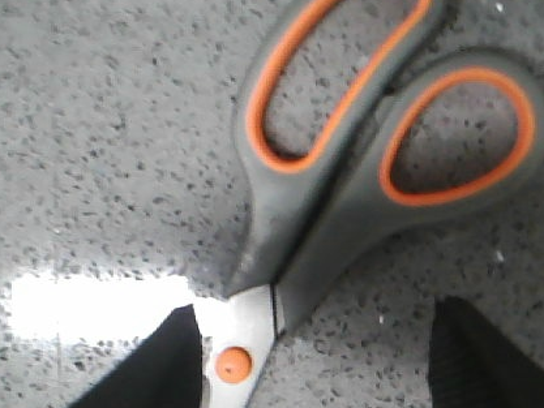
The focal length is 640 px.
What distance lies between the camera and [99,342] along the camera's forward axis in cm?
18.8

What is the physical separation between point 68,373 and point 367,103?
11.3 cm

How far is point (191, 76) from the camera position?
18.1cm

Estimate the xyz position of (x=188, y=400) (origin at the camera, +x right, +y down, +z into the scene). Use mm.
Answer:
(-13, 31, 104)

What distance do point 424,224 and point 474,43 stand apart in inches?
2.03

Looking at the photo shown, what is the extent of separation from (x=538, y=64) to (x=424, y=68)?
0.109 feet

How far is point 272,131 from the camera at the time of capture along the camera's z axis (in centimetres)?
17.8

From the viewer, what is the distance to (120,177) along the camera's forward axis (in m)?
0.185

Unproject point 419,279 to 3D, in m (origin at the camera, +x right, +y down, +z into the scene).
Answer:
(0.041, 0.021, 0.175)

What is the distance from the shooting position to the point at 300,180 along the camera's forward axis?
167 mm

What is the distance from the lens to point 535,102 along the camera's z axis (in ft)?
0.513

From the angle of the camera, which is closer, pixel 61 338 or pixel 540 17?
pixel 540 17

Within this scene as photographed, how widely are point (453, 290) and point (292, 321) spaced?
4.5 cm

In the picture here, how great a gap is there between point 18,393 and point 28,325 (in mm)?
19

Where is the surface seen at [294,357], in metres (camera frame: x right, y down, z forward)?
(0.006, 0.043, 0.181)

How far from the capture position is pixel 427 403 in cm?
17.7

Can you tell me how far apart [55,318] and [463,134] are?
4.95 inches

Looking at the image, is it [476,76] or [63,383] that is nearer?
[476,76]

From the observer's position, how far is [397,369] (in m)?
0.178

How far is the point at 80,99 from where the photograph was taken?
186 millimetres

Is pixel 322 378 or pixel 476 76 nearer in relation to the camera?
pixel 476 76
